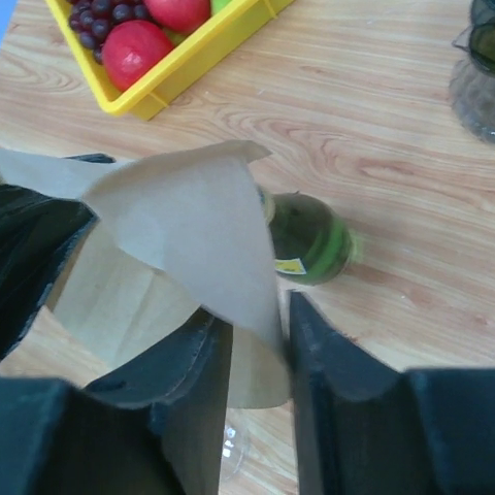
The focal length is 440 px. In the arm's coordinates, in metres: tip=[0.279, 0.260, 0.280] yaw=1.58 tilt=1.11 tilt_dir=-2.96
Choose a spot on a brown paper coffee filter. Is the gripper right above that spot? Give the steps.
Brown paper coffee filter: pixel (175, 255)
Where the gripper would land: (242, 298)
Gap right in the image ≈ -0.004 m
Gap up in the image ≈ 0.009 m
Image right, in the arm's axes = (cos(yaw), sin(yaw)) = (cos(1.58), sin(1.58)) = (-0.009, 1.000)
Image up, in the arm's axes = (-sin(yaw), cos(yaw)) = (-1.000, -0.009)
Move = gap right × image right + gap up × image up = -0.004 × (-0.009, 1.000) + 0.009 × (-1.000, -0.009) = (-0.009, -0.004) m
New position = tip + move = (0.279, 0.260) + (-0.009, -0.004) = (0.270, 0.256) m
Distance to move = √((-0.009)² + (-0.004)²) = 0.010 m
Lined up (within 0.02 m)? 0.010 < 0.02, so yes
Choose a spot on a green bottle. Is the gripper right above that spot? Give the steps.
Green bottle: pixel (311, 237)
Where the gripper would land: (242, 298)
Gap right in the image ≈ -0.013 m, after correcting for the viewing angle (in raw pixels, the point is right of the landing spot)
Gap up in the image ≈ 0.053 m
Image right, in the arm's axes = (cos(yaw), sin(yaw)) = (cos(1.58), sin(1.58)) = (-0.009, 1.000)
Image up, in the arm's axes = (-sin(yaw), cos(yaw)) = (-1.000, -0.009)
Move = gap right × image right + gap up × image up = -0.013 × (-0.009, 1.000) + 0.053 × (-1.000, -0.009) = (-0.053, -0.013) m
New position = tip + move = (0.279, 0.260) + (-0.053, -0.013) = (0.226, 0.247) m
Distance to move = √((-0.053)² + (-0.013)²) = 0.055 m
Lined up (within 0.02 m)? 0.055 ≥ 0.02, so no
